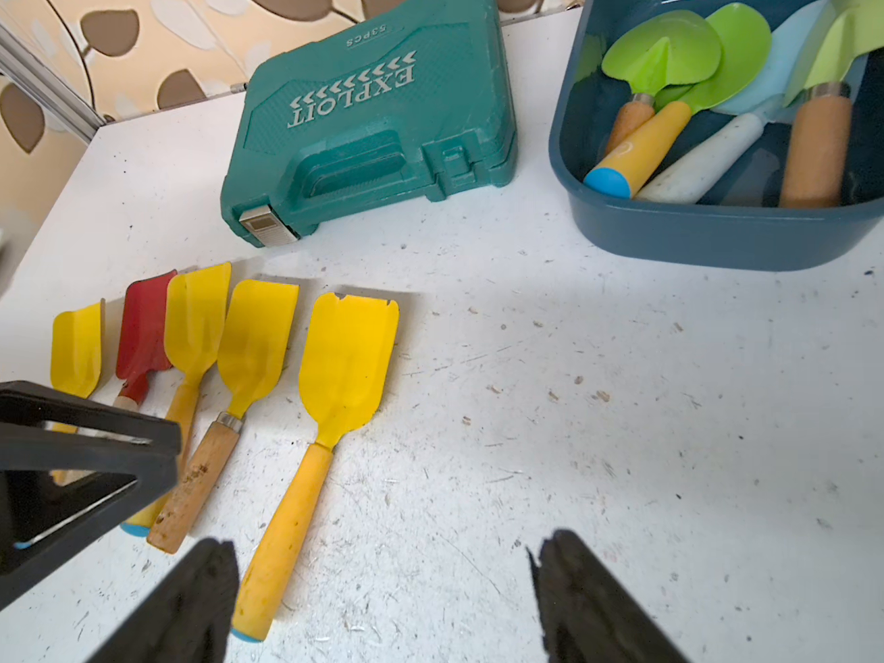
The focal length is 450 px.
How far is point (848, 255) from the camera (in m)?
0.236
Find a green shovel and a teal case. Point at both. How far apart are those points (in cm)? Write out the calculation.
Green shovel: at (867, 7), depth ≈ 22.8 cm
Teal case: at (369, 113), depth ≈ 35.2 cm
Offset in the image plane ≈ 25.2 cm
Depth offset = 35.2 − 22.8 = 12.4 cm
Distance = √(offset in the image plane² + depth offset²) = √(25.2² + 12.4²) = 28.1 cm
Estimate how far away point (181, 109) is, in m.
0.601
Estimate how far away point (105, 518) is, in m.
0.186
